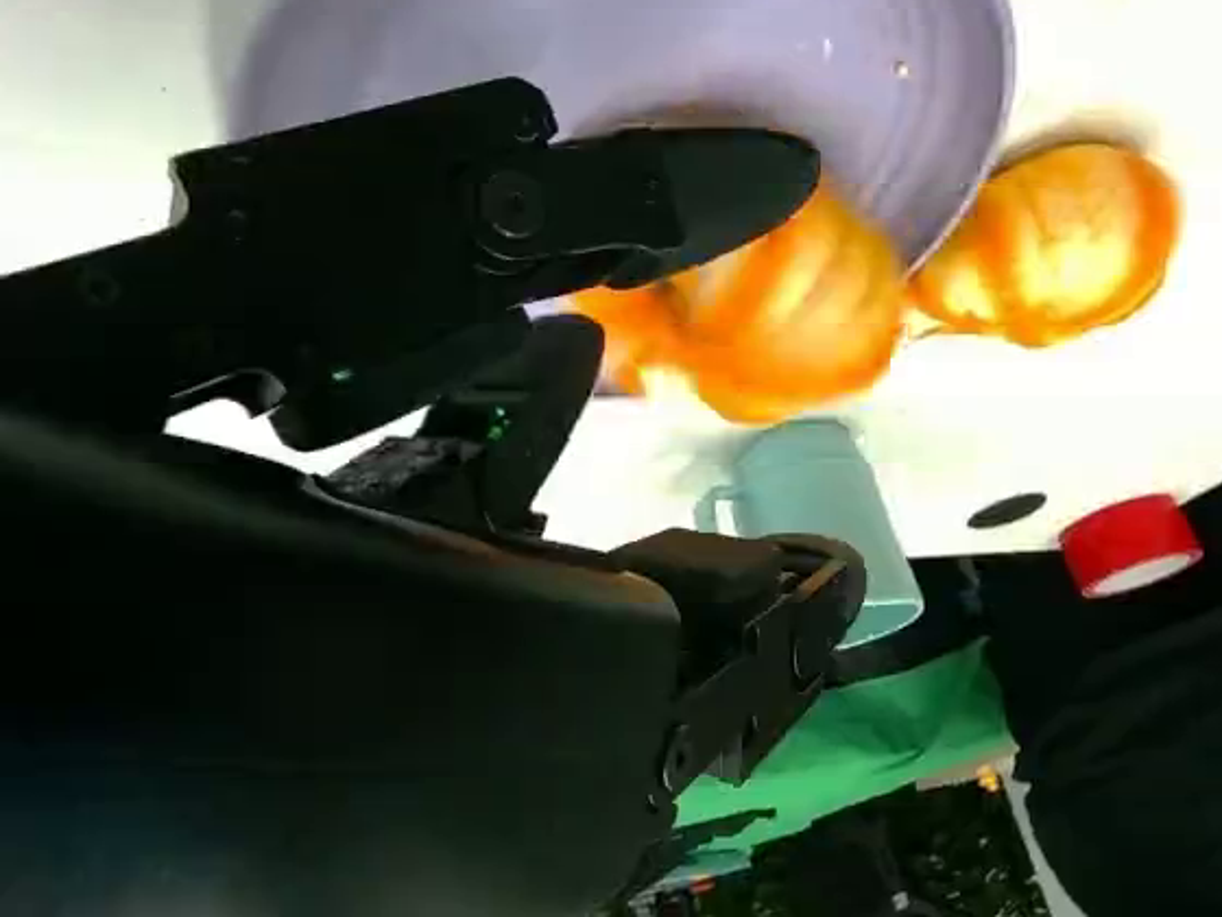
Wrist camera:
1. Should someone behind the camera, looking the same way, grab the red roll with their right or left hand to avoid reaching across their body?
right
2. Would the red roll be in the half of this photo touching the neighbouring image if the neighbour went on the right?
yes
